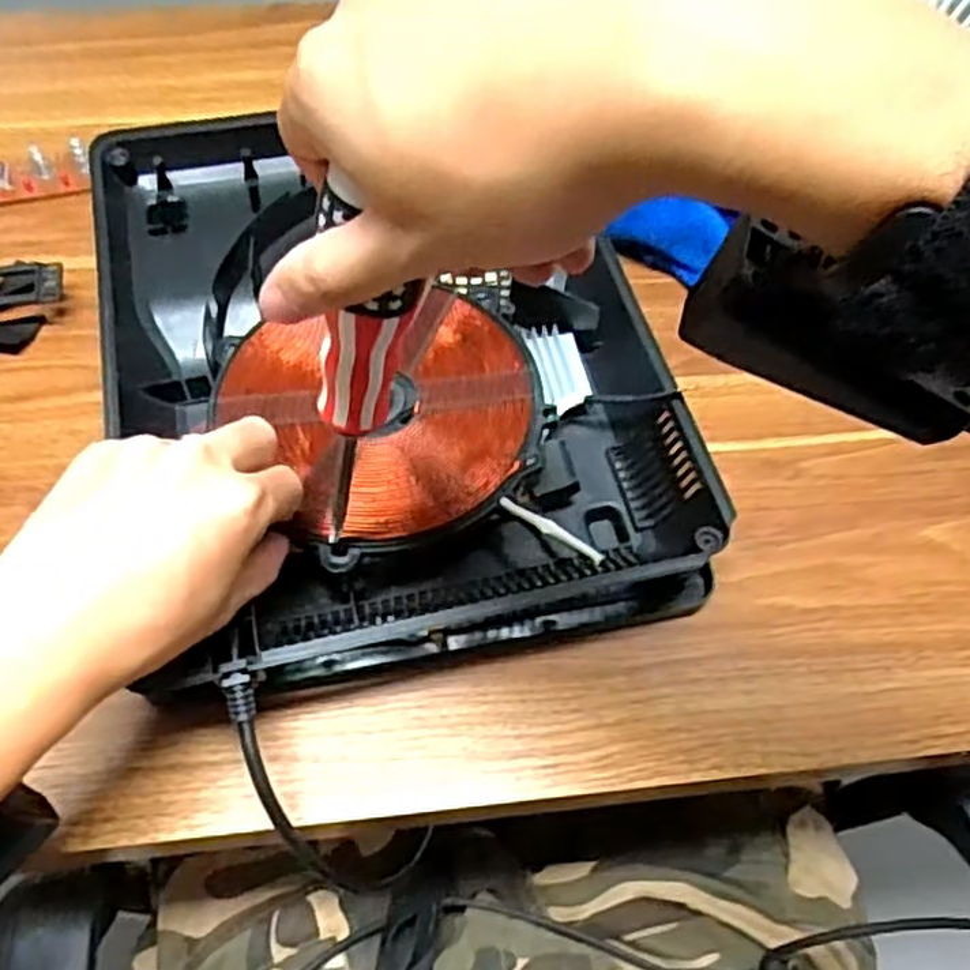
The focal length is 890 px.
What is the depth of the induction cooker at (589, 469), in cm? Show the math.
Edges: (106, 433), (700, 433)
True span ≈ 32.2 cm
Span in the image = 700 - 106 = 594 px
Depth = focal length * true span / span in the image = 890 * 32.2 / 594 = 48.2 cm
